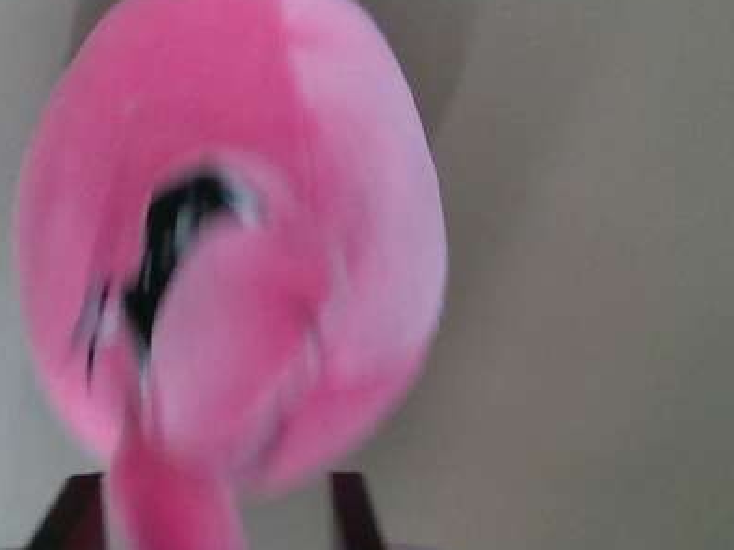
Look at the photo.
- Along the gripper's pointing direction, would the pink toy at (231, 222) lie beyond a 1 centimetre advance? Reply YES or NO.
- YES
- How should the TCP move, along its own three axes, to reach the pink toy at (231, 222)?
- 0.3 cm to the right; 6.3 cm up; 2.5 cm forward
